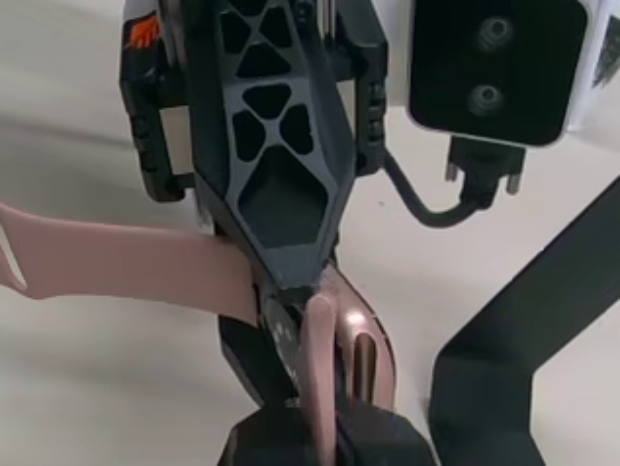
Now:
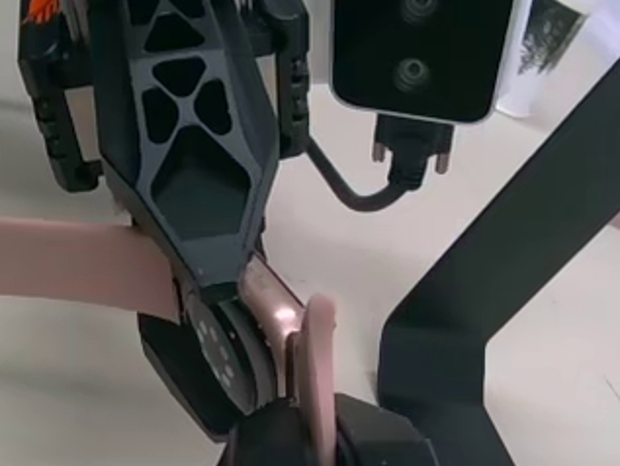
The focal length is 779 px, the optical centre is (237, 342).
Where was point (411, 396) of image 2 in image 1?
[460, 422]
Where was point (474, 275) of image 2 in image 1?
[526, 310]
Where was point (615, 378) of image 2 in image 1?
out of view
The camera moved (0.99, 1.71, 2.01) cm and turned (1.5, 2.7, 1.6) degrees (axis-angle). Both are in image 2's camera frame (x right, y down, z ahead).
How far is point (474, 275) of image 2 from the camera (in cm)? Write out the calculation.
In image 1: (526, 310)
Lens distortion: small
With the camera's turn undone = (526, 310) rotated by (-1.5, -2.7, -1.6) degrees = (484, 323)
Parallax in y = 323 - 275 = 48 px
Pixels from centre = 323 - 342 = -19 px
Depth = (focal length × move down - pixels from centre × move ahead) / parallax = (779 × 1.71 - (-19) × 2.01) / 48 = (1332.09 - (-38.19)) / 48 = 1370.28 / 48 = 28.5 cm
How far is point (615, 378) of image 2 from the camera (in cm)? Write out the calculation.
In image 1: out of view, so can't triangulate
Depth ≈ 38.1 cm
